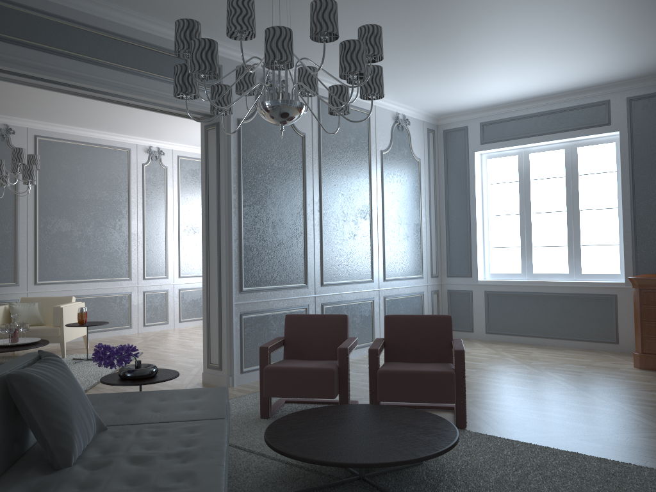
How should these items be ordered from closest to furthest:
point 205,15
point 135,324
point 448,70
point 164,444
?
point 164,444 → point 205,15 → point 448,70 → point 135,324

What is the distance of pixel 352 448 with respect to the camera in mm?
2342

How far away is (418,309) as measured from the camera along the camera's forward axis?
6.70 m

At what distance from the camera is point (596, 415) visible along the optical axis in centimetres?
357

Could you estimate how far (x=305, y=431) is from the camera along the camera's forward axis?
2.58 metres

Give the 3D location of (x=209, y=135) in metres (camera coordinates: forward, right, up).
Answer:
(4.73, -0.99, 0.84)

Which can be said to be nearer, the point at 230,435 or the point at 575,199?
the point at 230,435

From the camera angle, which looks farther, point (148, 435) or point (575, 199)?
point (575, 199)

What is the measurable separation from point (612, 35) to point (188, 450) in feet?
14.5

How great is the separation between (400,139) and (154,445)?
16.7 ft

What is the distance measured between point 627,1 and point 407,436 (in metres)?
3.35

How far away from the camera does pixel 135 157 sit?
8.00 meters

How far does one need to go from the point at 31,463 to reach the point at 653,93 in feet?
19.8

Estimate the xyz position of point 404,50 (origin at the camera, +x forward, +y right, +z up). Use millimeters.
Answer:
(4778, 644, 1557)

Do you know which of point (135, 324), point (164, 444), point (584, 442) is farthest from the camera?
point (135, 324)

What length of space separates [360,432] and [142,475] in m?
1.09

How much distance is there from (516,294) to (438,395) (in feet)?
11.8

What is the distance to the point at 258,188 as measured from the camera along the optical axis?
4.84 m

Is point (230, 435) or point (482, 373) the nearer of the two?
point (230, 435)

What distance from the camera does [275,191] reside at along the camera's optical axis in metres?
4.99

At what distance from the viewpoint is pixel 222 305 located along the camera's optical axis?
458 cm

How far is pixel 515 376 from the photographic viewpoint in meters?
4.74

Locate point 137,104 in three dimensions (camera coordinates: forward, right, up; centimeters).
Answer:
(424, -142, 98)
